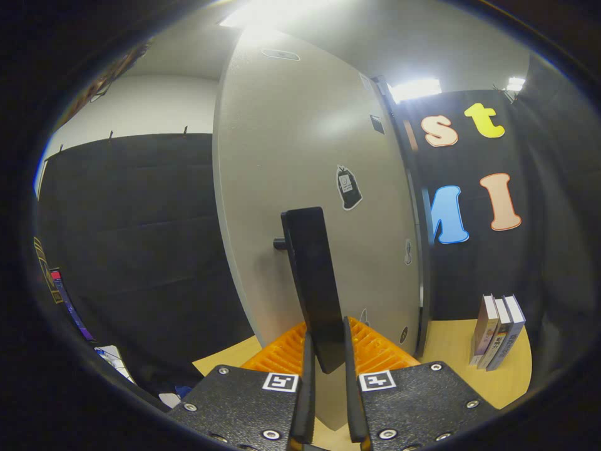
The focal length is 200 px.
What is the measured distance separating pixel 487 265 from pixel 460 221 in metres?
0.286

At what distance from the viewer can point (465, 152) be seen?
68.4 cm

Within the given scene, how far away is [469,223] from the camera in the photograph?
2.316ft

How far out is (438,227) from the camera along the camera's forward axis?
2.706ft

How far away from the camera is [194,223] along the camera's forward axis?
101.6 centimetres

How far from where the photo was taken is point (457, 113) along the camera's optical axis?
2.187 feet

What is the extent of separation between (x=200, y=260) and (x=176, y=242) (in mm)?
170

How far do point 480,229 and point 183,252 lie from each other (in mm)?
1463

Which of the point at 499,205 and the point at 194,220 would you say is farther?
the point at 194,220

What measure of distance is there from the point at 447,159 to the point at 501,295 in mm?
820

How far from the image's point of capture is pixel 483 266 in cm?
64.4

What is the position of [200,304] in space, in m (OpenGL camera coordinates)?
(-0.560, -0.474, -0.944)

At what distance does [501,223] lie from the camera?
578 millimetres

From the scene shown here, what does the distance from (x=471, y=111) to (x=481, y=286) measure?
3.375 ft

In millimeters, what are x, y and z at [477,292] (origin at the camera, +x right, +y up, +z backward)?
(830, -368, -652)

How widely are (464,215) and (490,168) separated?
30.6cm

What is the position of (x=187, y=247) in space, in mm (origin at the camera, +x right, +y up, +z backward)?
(-607, -125, -972)

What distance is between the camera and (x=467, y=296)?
693mm

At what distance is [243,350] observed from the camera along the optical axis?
0.747 metres
